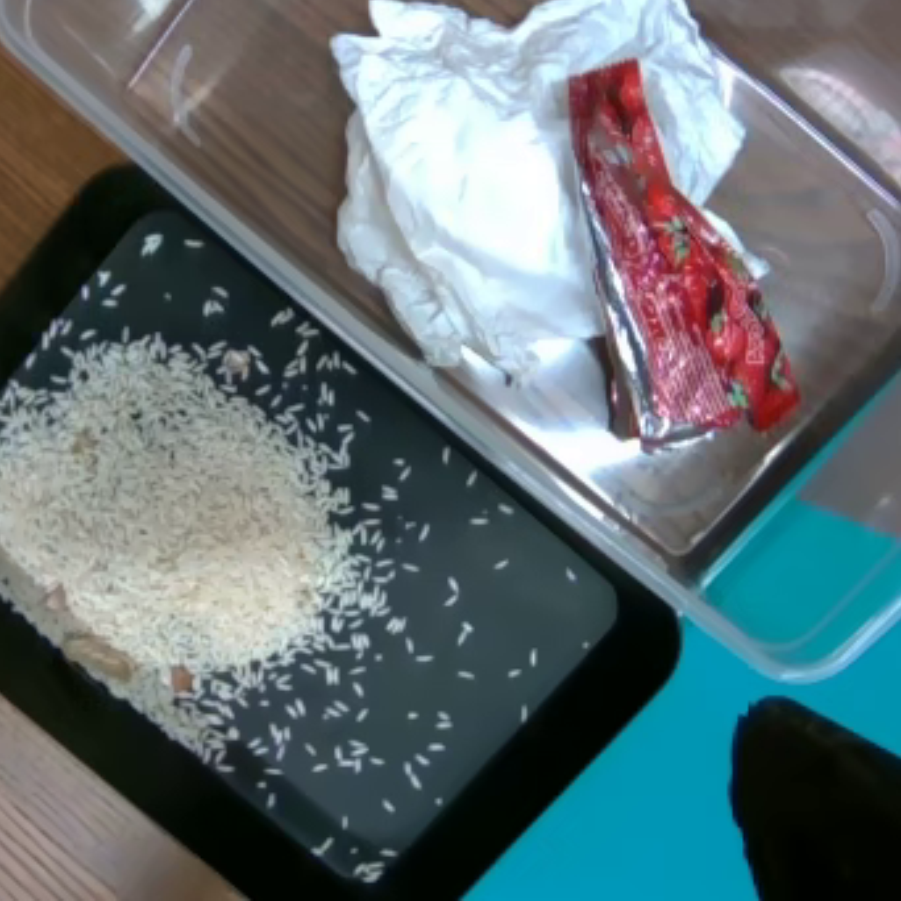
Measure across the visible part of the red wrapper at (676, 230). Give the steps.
True size ≈ 12.5 cm
Opposite edges: (641, 68), (719, 429)
Size in the image = √((719 − 641)² + (429 − 68)²) = 369 px
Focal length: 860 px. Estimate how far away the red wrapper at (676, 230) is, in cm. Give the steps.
Distance from the camera = focal length × true size ÷ size in the image = 860 × 12.5 ÷ 369 = 29.1 cm
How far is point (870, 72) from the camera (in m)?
0.321
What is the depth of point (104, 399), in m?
0.345
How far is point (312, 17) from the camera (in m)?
0.330
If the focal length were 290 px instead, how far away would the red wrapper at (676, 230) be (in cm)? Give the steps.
Distance from the camera = focal length × true size ÷ size in the image = 290 × 12.5 ÷ 369 = 9.8 cm
